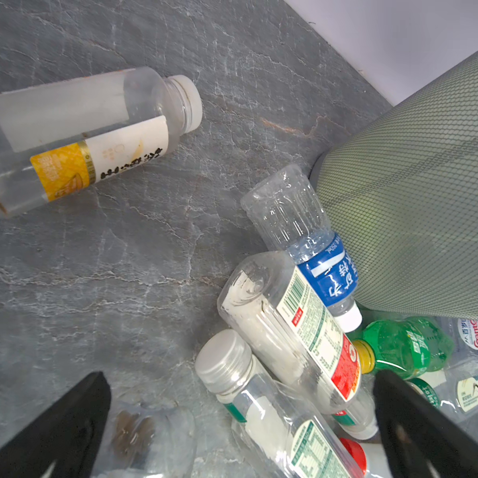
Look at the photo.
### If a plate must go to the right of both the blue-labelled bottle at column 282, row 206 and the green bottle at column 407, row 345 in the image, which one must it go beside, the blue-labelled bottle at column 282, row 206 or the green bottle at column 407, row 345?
the green bottle

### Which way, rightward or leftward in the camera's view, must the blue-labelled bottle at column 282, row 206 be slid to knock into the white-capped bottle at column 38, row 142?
leftward

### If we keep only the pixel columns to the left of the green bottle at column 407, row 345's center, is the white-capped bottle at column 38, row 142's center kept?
yes

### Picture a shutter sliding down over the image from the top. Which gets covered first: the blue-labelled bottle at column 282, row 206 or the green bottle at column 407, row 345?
the blue-labelled bottle

